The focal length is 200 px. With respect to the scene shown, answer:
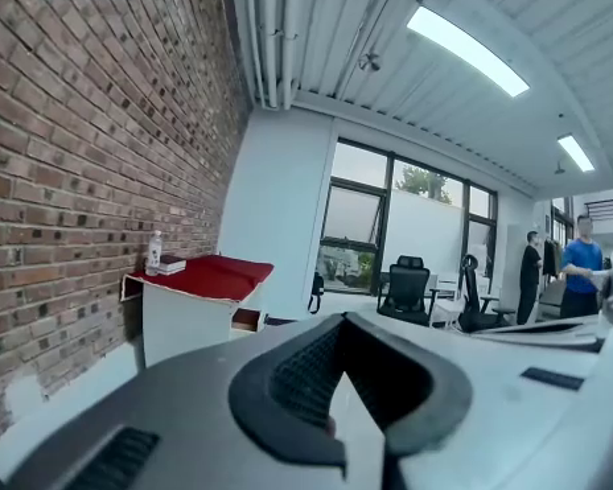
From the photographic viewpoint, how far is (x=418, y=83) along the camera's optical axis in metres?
1.569

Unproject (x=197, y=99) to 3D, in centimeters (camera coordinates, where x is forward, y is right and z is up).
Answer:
(105.0, -74.9, 91.0)

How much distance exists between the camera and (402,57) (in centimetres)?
131.7

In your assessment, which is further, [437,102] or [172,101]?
[437,102]

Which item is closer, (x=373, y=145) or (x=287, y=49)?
(x=287, y=49)

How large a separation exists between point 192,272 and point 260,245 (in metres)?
1.158

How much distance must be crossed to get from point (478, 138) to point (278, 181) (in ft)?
10.074

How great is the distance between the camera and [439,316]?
2.389 m

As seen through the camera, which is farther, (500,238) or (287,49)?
(500,238)

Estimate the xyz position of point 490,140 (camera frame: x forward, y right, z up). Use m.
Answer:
(2.032, 2.808, 1.556)

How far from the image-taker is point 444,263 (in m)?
2.926

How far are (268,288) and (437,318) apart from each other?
7.614 ft

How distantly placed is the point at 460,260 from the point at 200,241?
3896mm

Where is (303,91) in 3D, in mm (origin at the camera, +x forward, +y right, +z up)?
(2156, -103, 1965)

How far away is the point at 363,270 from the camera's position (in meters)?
2.825

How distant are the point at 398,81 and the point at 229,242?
2684mm

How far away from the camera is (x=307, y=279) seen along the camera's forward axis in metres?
2.393

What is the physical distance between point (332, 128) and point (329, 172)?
622 mm

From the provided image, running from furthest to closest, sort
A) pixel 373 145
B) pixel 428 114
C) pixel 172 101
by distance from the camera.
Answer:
1. pixel 373 145
2. pixel 428 114
3. pixel 172 101

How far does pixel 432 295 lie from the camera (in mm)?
1866

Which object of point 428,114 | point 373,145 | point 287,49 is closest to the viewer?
point 287,49

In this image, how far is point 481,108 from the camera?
1559 millimetres

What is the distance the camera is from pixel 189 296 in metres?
0.863
